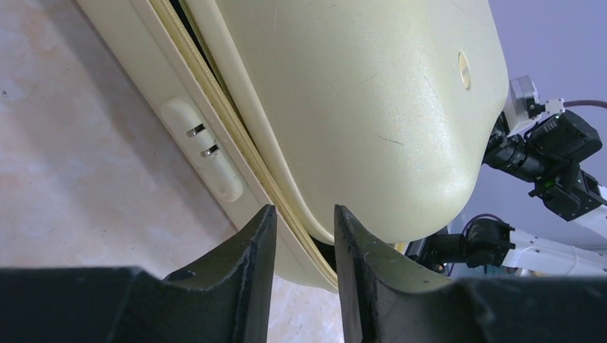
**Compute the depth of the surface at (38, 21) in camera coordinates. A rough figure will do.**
9 inches

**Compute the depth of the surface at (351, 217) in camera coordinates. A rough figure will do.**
5 inches

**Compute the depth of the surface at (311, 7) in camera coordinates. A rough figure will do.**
7 inches

